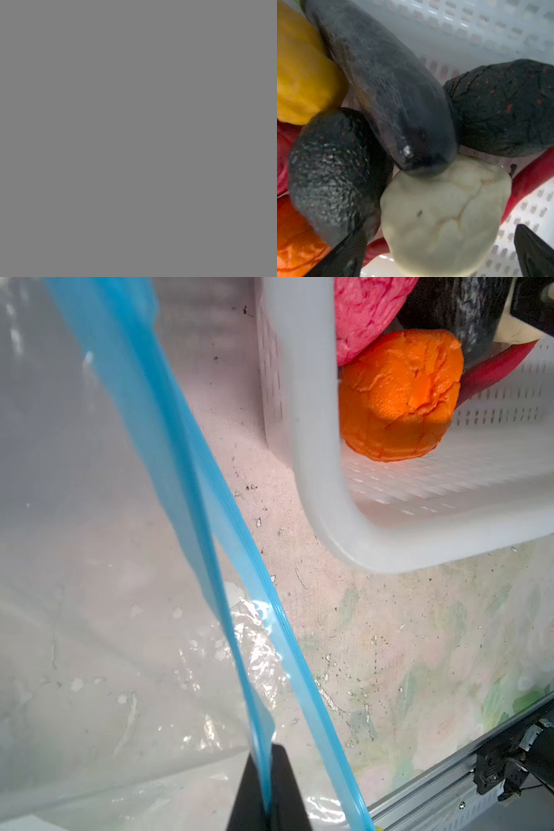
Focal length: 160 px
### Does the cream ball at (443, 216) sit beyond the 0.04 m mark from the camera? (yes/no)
yes

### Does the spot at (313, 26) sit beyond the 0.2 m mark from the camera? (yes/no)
no

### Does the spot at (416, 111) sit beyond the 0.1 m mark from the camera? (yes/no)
no

